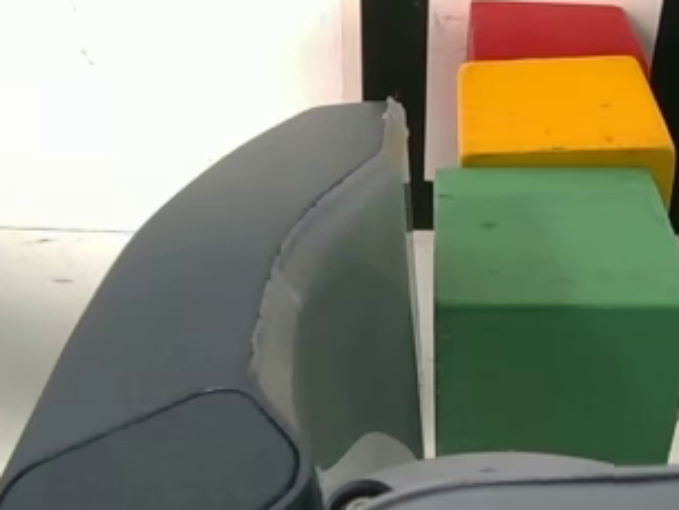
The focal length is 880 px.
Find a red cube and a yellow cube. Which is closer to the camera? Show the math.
Red cube: pixel (505, 27), depth ≈ 21.6 cm
Yellow cube: pixel (530, 112), depth ≈ 17.5 cm
Depths: 17.5 < 21.6
Answer: yellow cube
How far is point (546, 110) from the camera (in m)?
0.175
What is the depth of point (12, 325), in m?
0.300
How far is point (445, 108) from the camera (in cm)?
24.7
